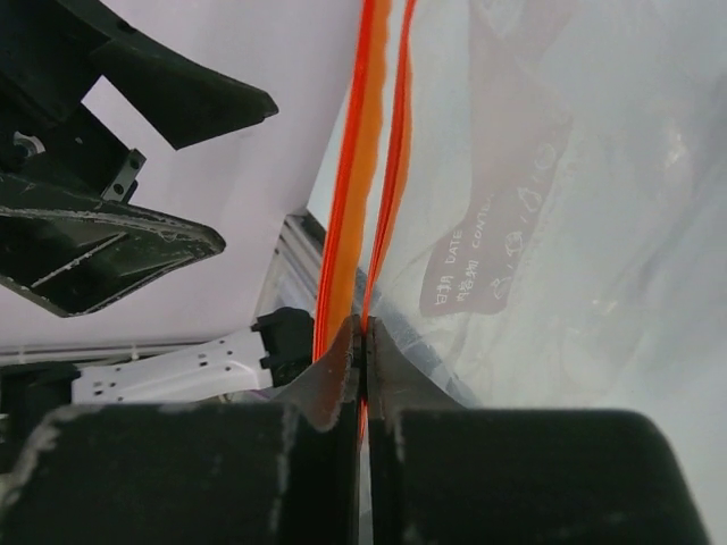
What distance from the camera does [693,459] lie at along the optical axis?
0.309 m

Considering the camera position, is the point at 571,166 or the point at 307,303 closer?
the point at 571,166

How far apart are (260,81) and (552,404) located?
0.566 m

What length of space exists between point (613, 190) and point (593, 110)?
0.073m

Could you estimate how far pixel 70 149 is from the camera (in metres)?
0.219

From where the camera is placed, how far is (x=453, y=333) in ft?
1.601

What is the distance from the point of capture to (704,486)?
0.303 m

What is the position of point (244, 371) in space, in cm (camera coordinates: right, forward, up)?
(-13.4, 49.5, -11.3)

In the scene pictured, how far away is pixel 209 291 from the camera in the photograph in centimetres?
81.1

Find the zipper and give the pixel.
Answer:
(358, 170)

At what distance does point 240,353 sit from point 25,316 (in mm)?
413

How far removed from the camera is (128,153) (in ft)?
0.823

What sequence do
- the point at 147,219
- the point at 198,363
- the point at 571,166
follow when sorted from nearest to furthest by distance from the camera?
the point at 147,219
the point at 571,166
the point at 198,363

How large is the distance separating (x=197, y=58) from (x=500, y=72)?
0.395 meters

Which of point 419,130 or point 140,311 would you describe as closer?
point 419,130

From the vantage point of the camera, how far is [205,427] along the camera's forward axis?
0.034 m

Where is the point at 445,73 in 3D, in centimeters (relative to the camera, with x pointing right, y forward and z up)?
(8.9, 49.4, 21.8)

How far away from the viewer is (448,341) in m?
0.494
